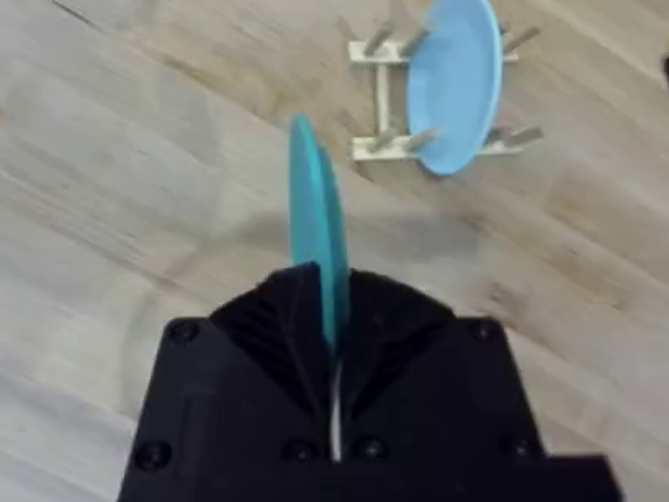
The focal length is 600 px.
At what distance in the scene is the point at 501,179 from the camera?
1.490 ft

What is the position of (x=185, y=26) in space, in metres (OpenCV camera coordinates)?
(-0.103, -0.155, 0.409)

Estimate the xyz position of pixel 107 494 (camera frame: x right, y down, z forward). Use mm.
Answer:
(-156, 167, 412)

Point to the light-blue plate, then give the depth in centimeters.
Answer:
(455, 76), 36.4 centimeters

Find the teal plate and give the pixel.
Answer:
[316,224]

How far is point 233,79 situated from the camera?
0.416 meters

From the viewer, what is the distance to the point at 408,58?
41.6cm

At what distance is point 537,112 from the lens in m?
0.458

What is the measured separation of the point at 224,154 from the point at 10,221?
0.148 m

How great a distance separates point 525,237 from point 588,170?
0.073m

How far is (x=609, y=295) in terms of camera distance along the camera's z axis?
475 millimetres

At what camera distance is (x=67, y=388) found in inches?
15.91

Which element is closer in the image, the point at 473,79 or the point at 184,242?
the point at 473,79

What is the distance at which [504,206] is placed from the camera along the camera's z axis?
1.494 feet

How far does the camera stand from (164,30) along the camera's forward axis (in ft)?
1.333

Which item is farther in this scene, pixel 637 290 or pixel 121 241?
pixel 637 290

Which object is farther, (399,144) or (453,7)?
(399,144)

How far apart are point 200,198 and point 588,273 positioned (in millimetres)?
302

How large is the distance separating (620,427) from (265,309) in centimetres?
42.1
